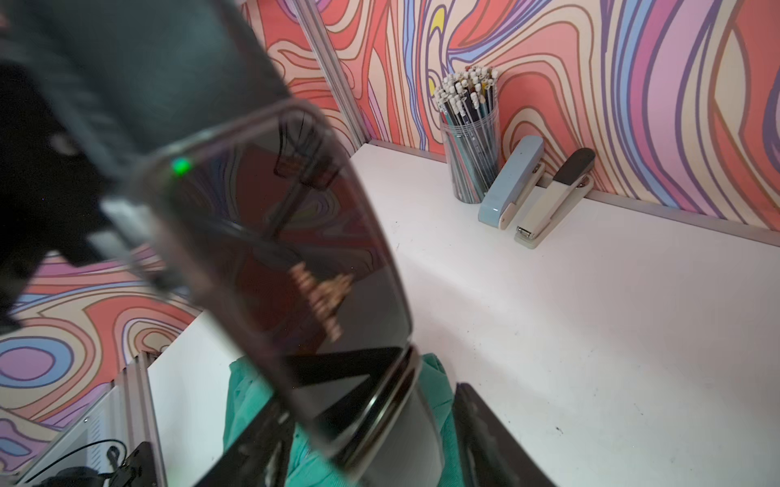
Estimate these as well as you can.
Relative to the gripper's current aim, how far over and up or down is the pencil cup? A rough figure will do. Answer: Aiming the tool tip at the pencil cup without moving forward requires 5 inches to the right and 1 inch up.
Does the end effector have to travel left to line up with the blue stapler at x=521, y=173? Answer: no
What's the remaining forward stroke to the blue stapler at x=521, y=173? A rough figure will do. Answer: The axial distance from the jaws to the blue stapler at x=521, y=173 is 14 inches.
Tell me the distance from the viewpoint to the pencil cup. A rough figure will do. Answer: The pencil cup is at a depth of 16 inches.
